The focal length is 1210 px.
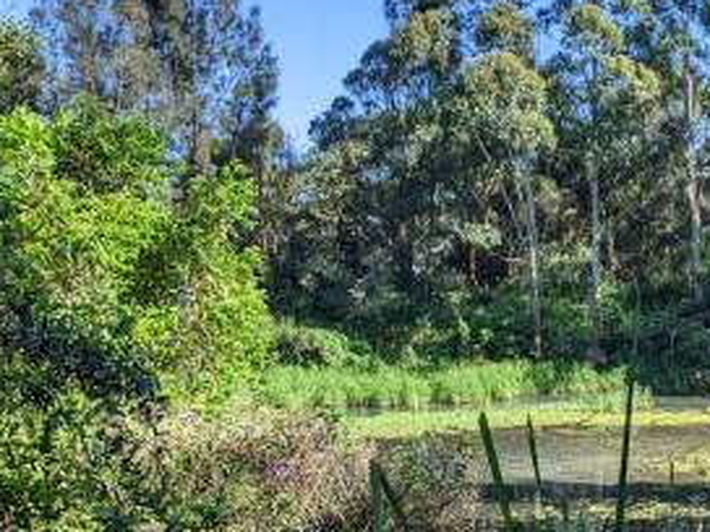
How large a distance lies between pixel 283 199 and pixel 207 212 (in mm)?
32074

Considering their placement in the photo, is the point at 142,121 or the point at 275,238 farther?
the point at 275,238

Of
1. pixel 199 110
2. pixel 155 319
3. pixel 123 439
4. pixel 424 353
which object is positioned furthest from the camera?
pixel 199 110

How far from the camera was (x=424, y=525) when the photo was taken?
347 inches

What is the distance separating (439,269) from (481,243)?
3652 millimetres

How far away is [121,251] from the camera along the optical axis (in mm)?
8291

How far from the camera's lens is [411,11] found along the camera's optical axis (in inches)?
1478

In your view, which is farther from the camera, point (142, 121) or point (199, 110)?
point (199, 110)

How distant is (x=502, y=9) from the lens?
3196cm

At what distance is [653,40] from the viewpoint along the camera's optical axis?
105 feet

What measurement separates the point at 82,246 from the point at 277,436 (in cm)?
301

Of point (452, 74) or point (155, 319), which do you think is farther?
point (452, 74)

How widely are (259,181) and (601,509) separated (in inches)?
1205

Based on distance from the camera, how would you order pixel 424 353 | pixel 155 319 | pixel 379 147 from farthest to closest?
pixel 379 147
pixel 424 353
pixel 155 319

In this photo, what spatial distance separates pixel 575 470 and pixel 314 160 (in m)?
25.9

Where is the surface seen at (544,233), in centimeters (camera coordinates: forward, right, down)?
(3757, 591, -104)

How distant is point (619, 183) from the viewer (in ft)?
115

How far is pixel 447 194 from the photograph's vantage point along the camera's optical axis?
37.0 m

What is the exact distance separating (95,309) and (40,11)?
4448 centimetres

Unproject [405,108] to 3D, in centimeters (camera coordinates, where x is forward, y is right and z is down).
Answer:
(3724, 158, -480)

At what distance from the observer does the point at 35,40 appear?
25.4 feet

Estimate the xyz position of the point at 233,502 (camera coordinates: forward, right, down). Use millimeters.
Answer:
(7957, -776, 1531)

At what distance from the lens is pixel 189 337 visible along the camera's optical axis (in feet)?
30.6
